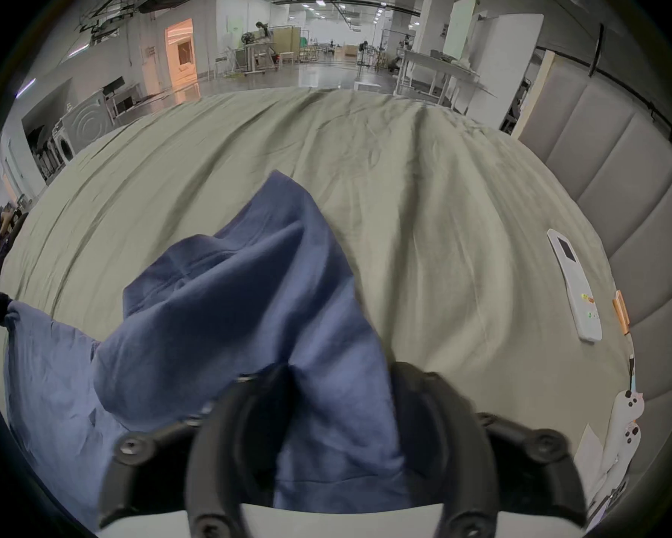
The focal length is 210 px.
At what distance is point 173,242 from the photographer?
0.437ft

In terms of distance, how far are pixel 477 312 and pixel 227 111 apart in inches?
18.51

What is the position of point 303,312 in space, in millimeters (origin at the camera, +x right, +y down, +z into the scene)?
(-18, 24, 115)

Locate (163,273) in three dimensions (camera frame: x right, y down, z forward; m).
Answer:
(-0.121, 0.002, 0.119)

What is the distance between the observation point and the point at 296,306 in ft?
0.378

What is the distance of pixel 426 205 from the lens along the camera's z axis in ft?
0.567

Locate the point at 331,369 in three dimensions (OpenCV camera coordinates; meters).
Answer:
(-0.003, 0.050, 0.100)

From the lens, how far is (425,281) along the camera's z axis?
132 millimetres

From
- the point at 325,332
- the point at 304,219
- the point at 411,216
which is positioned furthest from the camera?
the point at 411,216

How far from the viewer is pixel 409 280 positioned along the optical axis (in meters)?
0.131

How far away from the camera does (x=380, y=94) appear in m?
0.414

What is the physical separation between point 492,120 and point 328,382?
2.681 meters

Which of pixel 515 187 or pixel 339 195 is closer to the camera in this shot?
pixel 339 195

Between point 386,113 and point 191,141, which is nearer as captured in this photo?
point 191,141

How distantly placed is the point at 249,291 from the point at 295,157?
0.496 ft

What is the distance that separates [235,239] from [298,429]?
0.125 metres

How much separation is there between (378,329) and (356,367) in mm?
24

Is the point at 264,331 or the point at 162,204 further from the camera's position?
the point at 162,204

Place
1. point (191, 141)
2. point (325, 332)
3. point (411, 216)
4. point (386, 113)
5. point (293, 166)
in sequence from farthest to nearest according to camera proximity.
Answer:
1. point (386, 113)
2. point (191, 141)
3. point (293, 166)
4. point (411, 216)
5. point (325, 332)

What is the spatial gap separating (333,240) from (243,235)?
0.064m

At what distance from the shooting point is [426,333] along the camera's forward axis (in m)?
0.113

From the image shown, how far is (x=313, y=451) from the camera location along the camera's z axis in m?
0.081

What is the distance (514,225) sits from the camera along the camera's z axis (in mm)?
179
